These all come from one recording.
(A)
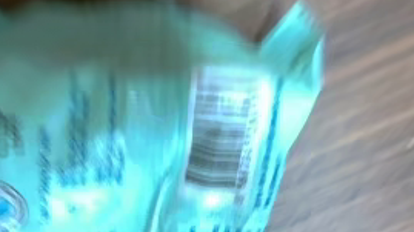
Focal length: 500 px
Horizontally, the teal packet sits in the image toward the left.
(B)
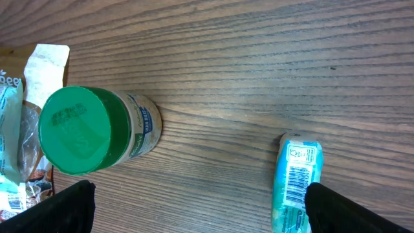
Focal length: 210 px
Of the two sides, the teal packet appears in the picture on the right.
